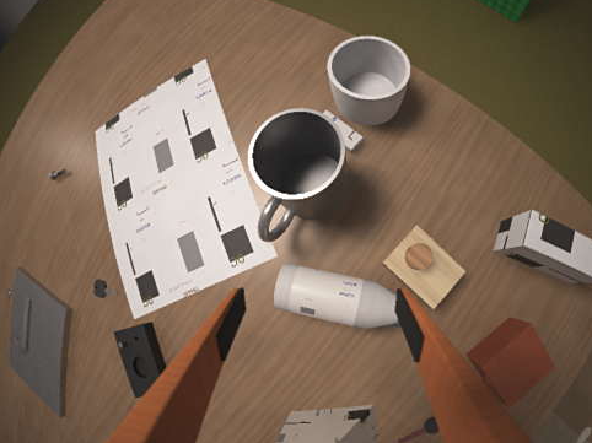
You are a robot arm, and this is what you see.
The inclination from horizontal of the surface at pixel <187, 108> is 0 deg.
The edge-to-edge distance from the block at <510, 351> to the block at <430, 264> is 7 cm.
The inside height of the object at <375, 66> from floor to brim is 6 cm.
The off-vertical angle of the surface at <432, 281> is 90 deg.
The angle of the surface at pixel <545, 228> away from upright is 90 deg.
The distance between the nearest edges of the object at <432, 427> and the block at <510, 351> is 6 cm.
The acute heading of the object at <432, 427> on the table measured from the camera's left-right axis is 36 deg.
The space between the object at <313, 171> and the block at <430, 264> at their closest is 7 cm.
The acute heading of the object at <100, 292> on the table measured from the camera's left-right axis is 8 deg.
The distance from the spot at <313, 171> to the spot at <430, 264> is 15 cm.
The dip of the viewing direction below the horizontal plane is 76 deg.
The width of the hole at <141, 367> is 3 cm.
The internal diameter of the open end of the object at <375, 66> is 7 cm.
